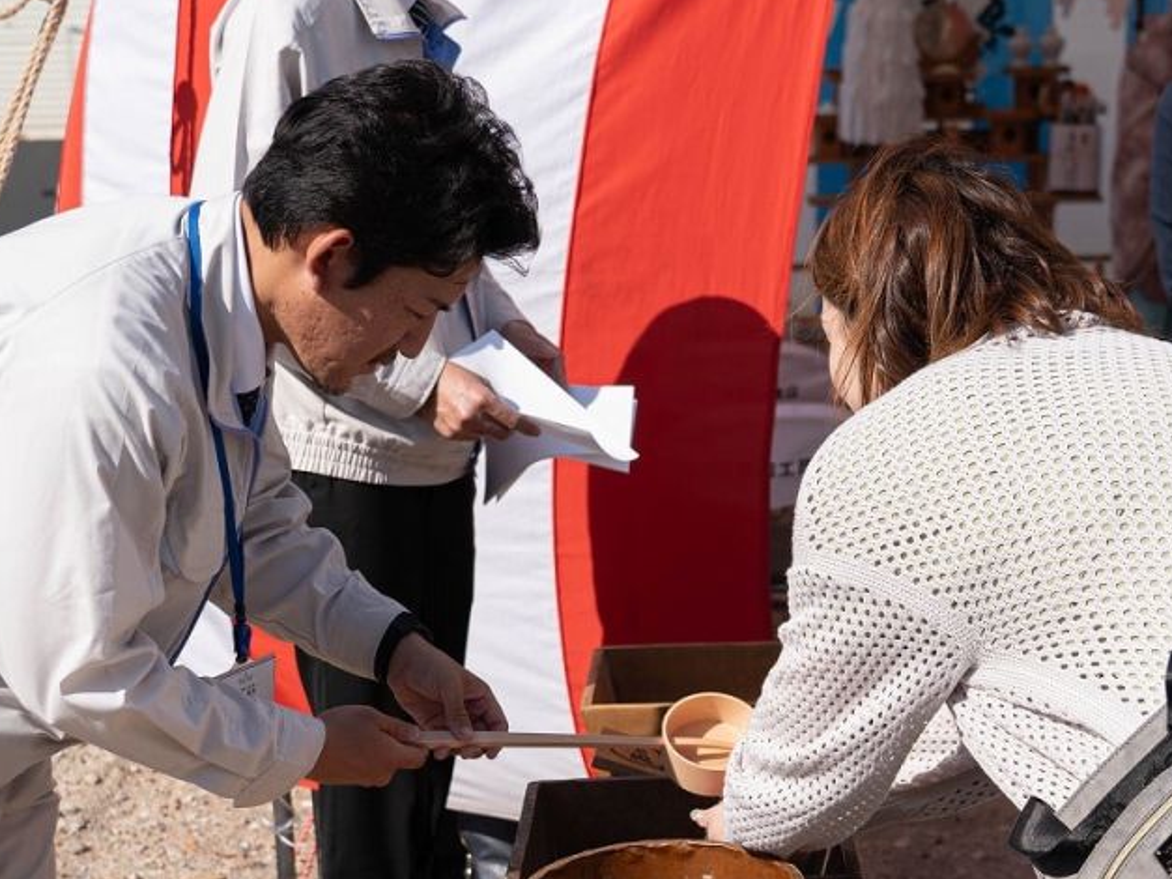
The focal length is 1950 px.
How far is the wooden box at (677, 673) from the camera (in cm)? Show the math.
Endpoints: (580, 696), (760, 691)
Actual span ≈ 28.2 cm
Span in pixels = √((760 − 580)² + (696 − 691)²) = 180 px
Distance = focal length × actual span ÷ span in pixels = 1950 × 28.2 ÷ 180 = 305.5 cm
